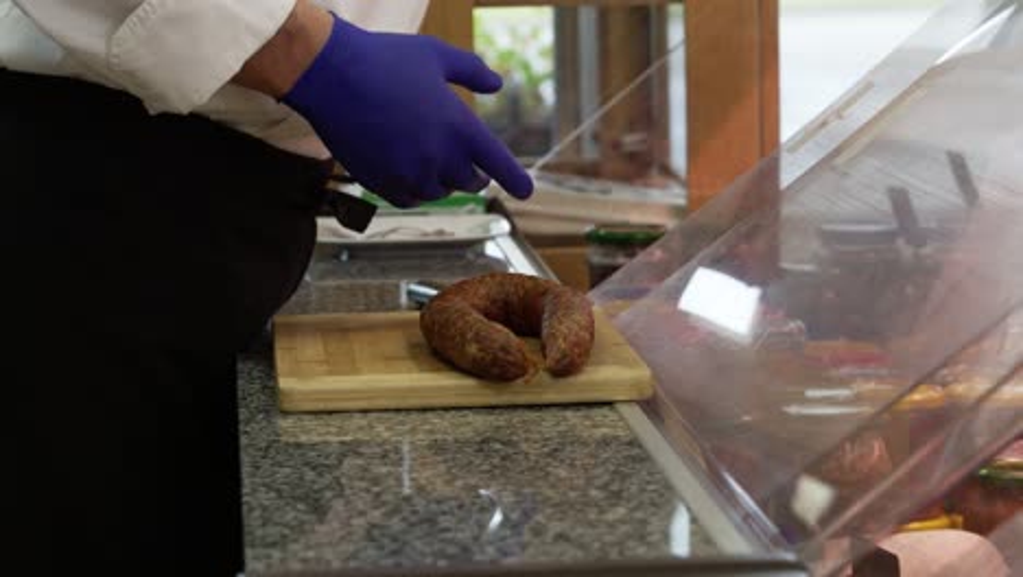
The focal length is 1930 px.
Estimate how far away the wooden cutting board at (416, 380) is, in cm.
142.8
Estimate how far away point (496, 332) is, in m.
1.482
